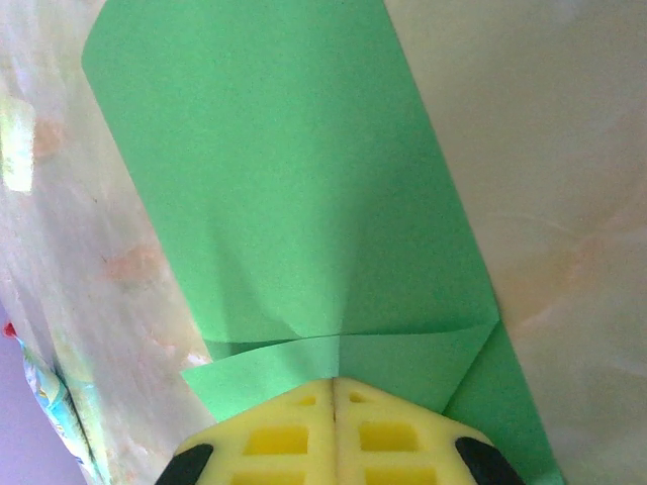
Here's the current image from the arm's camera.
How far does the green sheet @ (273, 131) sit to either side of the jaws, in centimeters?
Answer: 1.3cm left
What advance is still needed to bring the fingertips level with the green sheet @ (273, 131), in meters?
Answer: about 0.014m
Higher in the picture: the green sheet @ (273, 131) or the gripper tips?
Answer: the green sheet @ (273, 131)
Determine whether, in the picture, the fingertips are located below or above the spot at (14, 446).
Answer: above
